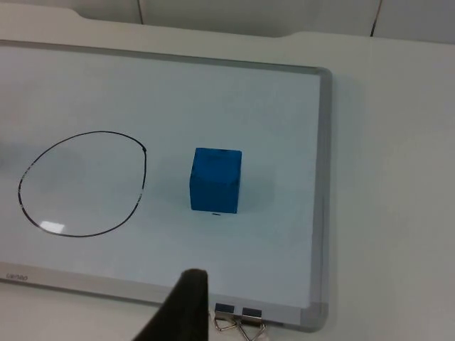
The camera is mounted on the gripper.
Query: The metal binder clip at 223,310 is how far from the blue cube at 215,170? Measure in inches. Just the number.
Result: 5.4
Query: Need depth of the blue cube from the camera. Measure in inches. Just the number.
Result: 17.2
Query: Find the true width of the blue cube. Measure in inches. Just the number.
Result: 2.0
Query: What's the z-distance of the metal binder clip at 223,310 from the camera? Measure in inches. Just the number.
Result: 15.3
